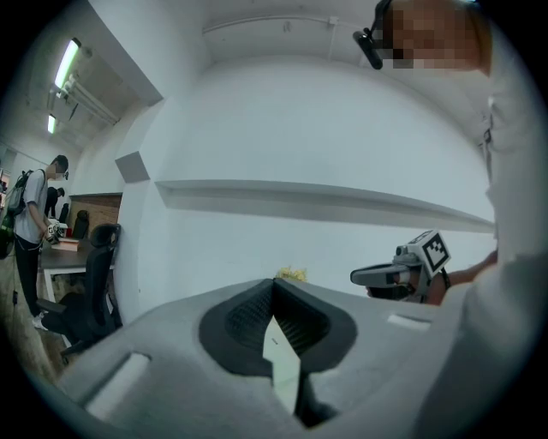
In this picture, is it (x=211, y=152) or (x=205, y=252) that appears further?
(x=205, y=252)

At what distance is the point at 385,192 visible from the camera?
1.842 ft

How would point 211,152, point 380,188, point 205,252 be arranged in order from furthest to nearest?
point 205,252
point 211,152
point 380,188

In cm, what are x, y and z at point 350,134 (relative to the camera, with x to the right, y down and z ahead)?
(44.8, -49.5, 61.8)

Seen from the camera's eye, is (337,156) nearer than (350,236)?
Yes

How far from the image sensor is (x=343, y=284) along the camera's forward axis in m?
0.670

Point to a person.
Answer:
[34,232]

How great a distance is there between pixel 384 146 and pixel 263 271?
1.069m

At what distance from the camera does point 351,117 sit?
634 mm

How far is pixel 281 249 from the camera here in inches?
28.66

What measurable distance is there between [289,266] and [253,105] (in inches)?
41.46

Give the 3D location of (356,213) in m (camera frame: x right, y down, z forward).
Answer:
(0.510, -0.032, 0.724)

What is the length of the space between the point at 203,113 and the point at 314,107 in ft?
2.613

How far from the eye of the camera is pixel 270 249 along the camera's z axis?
0.732m

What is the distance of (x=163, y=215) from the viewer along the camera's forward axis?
0.797 meters

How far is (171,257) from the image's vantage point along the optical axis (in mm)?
772

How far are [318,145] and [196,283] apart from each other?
112.7 cm

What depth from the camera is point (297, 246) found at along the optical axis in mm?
724
